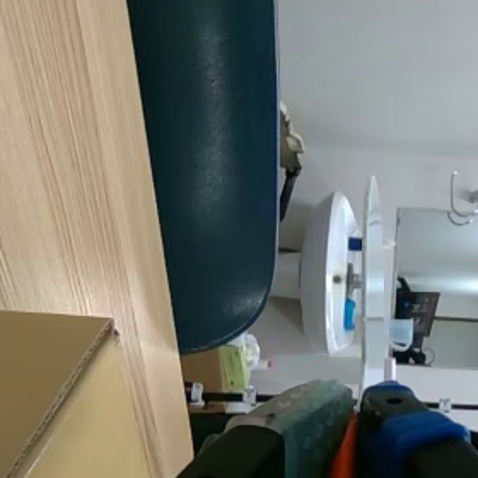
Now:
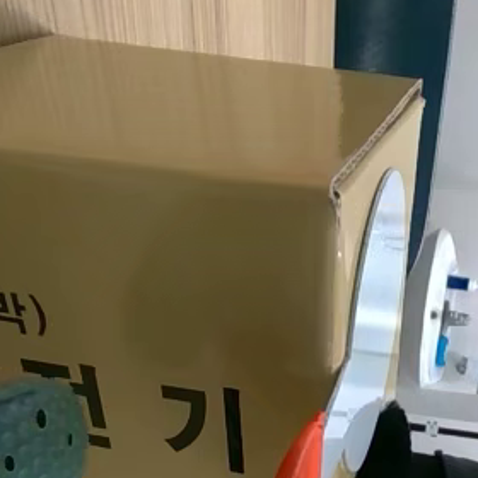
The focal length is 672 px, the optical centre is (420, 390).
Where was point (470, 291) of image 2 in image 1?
[370, 253]
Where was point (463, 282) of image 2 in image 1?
[363, 244]
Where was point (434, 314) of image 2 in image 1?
[338, 279]
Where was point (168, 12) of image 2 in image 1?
out of view
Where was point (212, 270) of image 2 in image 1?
out of view
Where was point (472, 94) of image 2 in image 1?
[351, 52]
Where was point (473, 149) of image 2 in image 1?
[361, 106]
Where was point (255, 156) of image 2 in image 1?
out of view
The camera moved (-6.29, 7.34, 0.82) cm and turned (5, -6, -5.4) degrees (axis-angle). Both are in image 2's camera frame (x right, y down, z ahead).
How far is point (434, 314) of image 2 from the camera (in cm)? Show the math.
Match in image 1: (338, 279)
Lens distortion: small
Without the rotation = (338, 279) rotated by (-5, 6, 5.4) degrees = (417, 335)
Disparity in y = 335 - 314 = 21 px
Pixels from centre = 335 - 390 = -55 px
Depth = (focal length × move down - pixels from centre × move ahead) / disparity = (672 × 7.34 - (-55) × 0.82) / 21 = (4932.48 - (-45.1)) / 21 = 4977.58 / 21 = 237.0 cm
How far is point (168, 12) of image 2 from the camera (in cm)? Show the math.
Match in image 1: out of view, so can't triangulate
Depth ≈ 23.8 cm
